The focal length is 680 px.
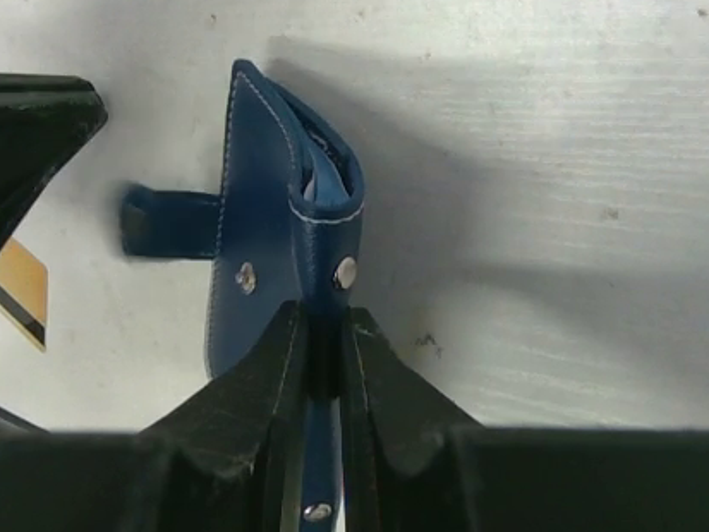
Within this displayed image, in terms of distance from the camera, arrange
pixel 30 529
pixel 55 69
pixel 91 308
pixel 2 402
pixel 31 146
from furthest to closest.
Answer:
pixel 2 402 > pixel 91 308 > pixel 55 69 > pixel 31 146 > pixel 30 529

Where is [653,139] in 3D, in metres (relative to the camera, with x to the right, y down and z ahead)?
(0.057, -0.024, 0.129)

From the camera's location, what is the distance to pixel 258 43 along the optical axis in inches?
6.89

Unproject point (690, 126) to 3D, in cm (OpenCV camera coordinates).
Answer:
(6.2, -2.6, 12.4)

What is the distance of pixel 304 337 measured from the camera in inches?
4.79

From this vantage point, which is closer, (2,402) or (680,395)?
(680,395)

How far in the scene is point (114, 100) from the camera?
219mm

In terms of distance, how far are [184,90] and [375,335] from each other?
114 mm

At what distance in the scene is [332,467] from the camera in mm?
158

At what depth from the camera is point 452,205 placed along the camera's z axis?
6.29 inches

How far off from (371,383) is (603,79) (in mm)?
77

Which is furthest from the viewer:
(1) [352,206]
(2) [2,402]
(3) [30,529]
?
(2) [2,402]

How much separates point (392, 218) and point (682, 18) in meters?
0.079

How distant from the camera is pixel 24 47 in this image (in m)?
0.238

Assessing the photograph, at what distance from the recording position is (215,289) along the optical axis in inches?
7.70

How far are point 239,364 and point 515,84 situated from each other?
0.082 metres

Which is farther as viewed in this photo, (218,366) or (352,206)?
(218,366)

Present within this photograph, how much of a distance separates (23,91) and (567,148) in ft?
0.514

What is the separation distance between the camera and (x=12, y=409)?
1.210 feet

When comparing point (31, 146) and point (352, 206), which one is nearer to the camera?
point (352, 206)

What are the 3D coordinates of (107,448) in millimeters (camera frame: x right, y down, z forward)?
(-12, 9, 33)

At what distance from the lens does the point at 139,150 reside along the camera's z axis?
8.68 inches

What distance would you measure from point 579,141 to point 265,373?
80mm
